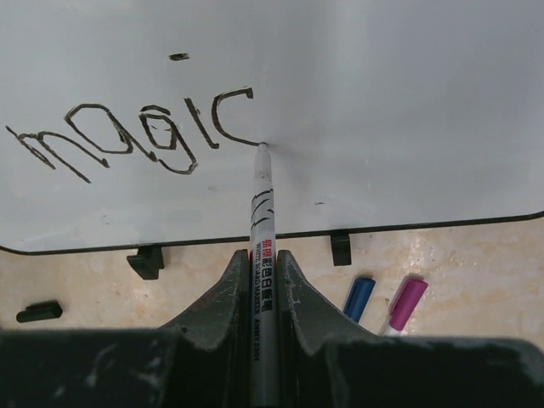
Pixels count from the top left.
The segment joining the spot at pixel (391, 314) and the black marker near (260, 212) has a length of 18.3 cm.
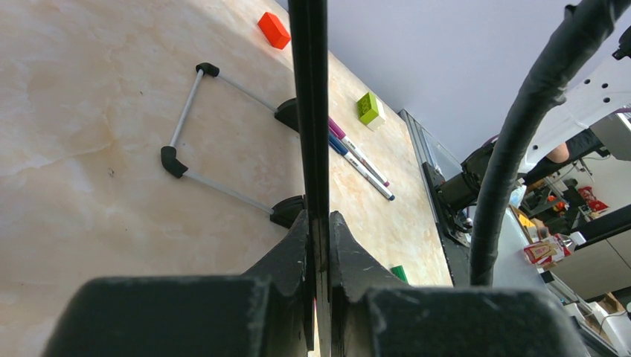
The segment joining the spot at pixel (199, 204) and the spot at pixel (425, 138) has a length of 71.5 cm.
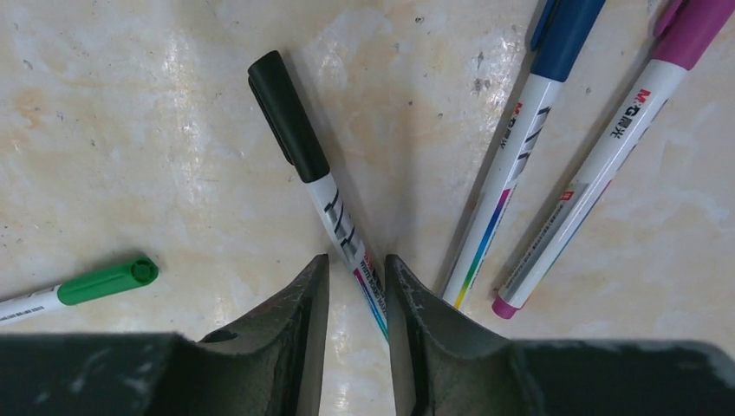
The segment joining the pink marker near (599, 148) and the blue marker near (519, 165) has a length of 2.6 cm.
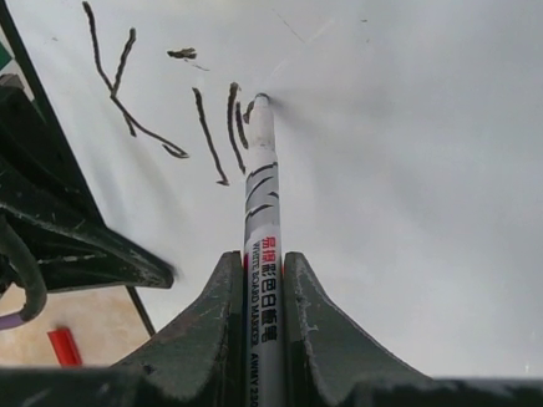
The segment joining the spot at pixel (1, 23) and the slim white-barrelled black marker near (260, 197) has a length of 11.6 cm.
